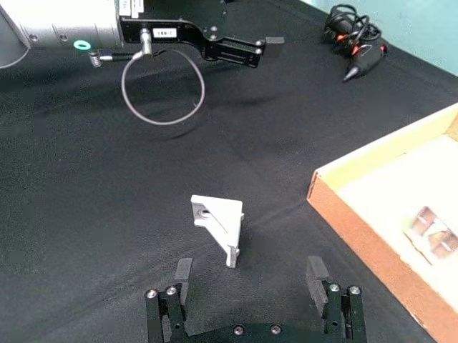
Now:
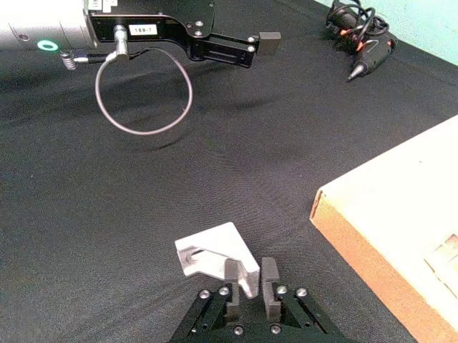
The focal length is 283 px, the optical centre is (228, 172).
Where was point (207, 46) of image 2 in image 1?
[219, 48]
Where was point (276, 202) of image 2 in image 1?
[277, 185]
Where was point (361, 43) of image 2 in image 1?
[356, 48]
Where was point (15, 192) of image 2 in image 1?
[46, 173]
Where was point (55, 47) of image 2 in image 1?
[88, 46]
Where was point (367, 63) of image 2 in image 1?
[361, 65]
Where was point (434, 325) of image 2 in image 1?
[406, 278]
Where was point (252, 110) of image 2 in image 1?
[256, 106]
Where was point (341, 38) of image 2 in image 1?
[338, 43]
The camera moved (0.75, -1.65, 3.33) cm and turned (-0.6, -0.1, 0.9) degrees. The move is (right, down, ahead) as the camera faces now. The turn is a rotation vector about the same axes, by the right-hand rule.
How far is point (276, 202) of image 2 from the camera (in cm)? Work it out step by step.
In image 1: (277, 185)
Lens distortion: small
Without the rotation = (277, 185) rotated by (0.6, 0.1, -0.9) degrees = (278, 181)
Shift in y = 181 - 202 = -21 px
Pixels from centre = 181 - 172 = 9 px
Depth = (focal length × move down - pixels from centre × move ahead) / shift = (283 × (-1.65) - 9 × 3.33) / (-21) = (-466.95 - 29.97) / (-21) = -496.92 / (-21) = 23.7 cm
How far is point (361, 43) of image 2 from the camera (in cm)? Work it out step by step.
In image 1: (356, 48)
Lens distortion: small
Without the rotation = (356, 48) rotated by (0.6, 0.1, -0.9) degrees = (355, 42)
Shift in x = 355 - 361 = -6 px, too small to triangulate
Depth ≈ 38.2 cm
